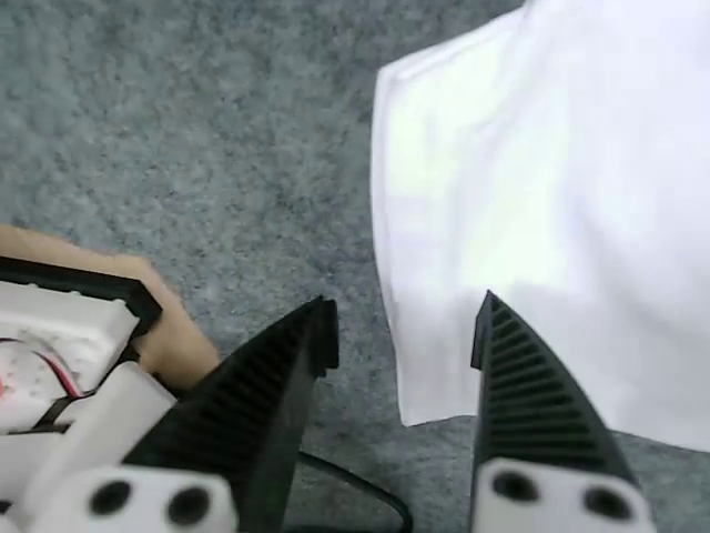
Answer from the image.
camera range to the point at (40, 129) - 5.3 in
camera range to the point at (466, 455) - 7.0 in
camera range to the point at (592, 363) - 5.7 in
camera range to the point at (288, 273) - 5.8 in
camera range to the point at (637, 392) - 5.8 in
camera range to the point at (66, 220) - 6.0 in
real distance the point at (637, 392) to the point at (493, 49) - 4.2 in
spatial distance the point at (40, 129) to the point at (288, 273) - 3.0 in
